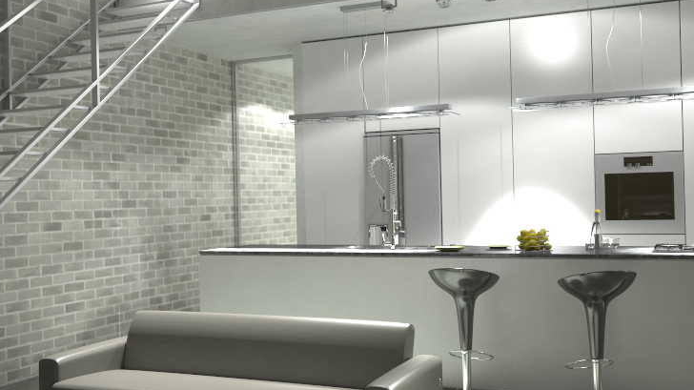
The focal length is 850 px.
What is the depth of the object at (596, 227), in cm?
616.0
